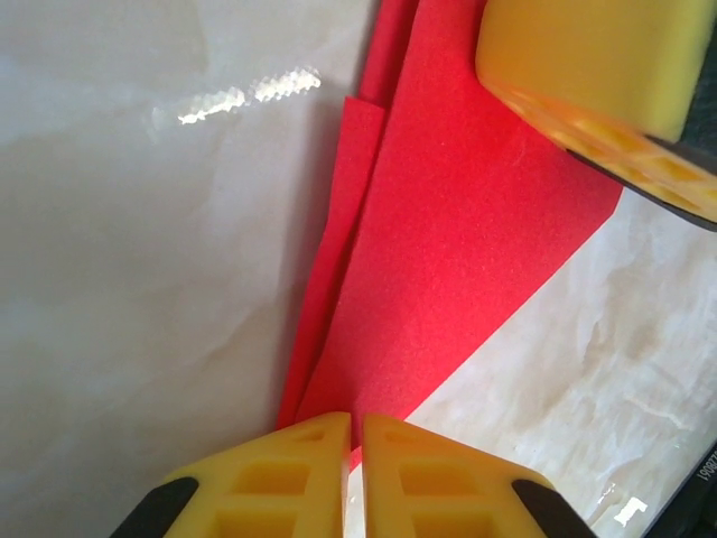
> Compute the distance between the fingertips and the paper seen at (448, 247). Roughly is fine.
45 millimetres
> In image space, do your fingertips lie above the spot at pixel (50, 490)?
yes
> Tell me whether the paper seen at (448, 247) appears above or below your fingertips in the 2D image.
above
